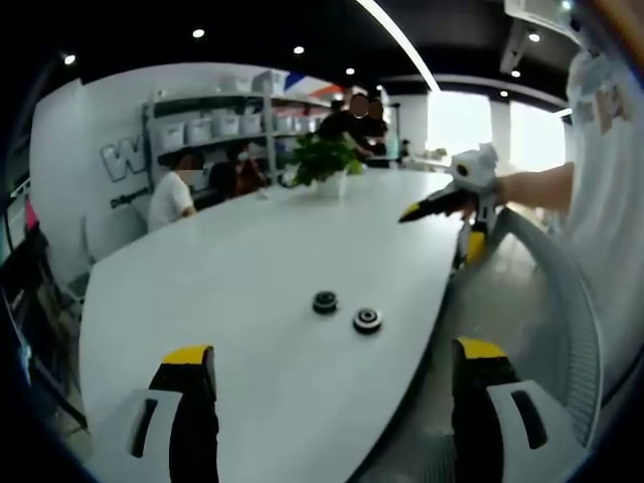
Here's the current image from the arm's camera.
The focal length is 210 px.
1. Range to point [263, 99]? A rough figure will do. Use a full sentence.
Point [263, 99] appears at a camera distance of 2.13 m.
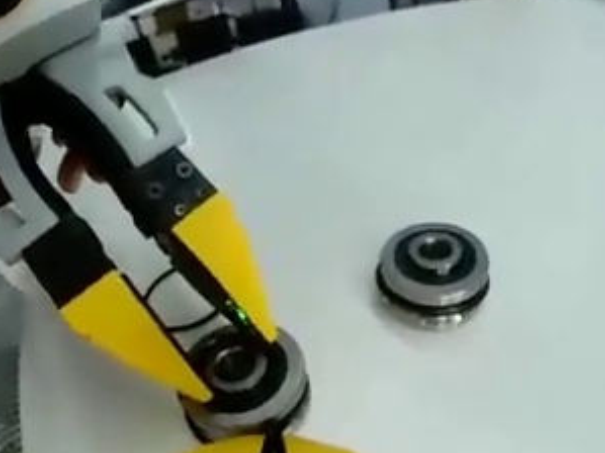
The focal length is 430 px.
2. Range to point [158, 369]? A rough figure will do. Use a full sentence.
Point [158, 369] appears at a camera distance of 0.11 m.
